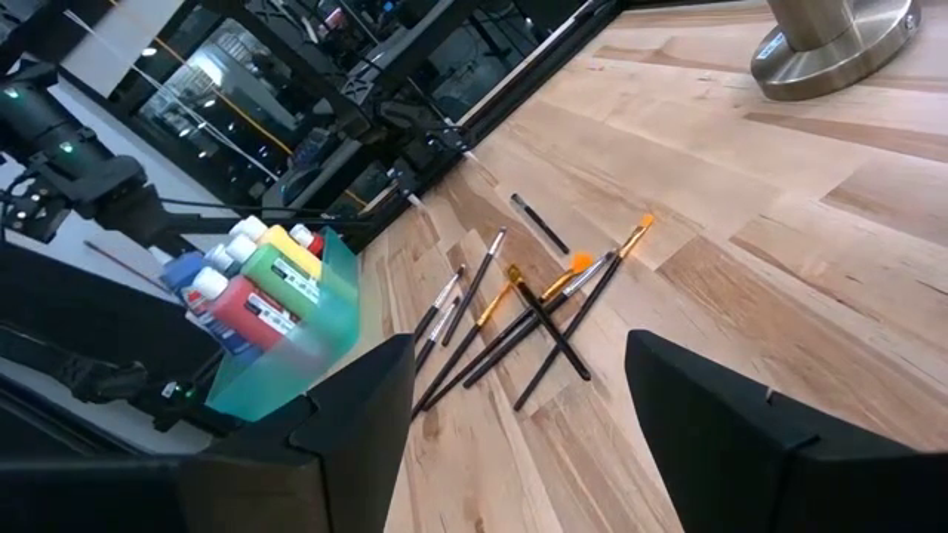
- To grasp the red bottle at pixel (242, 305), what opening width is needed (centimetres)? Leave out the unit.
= 4.8
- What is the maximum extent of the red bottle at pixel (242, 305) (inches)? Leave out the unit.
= 4.4
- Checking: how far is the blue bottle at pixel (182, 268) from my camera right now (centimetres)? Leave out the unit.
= 51.0
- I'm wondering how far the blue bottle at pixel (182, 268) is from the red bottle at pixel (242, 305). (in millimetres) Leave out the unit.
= 78
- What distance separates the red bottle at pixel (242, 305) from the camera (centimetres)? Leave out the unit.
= 50.4
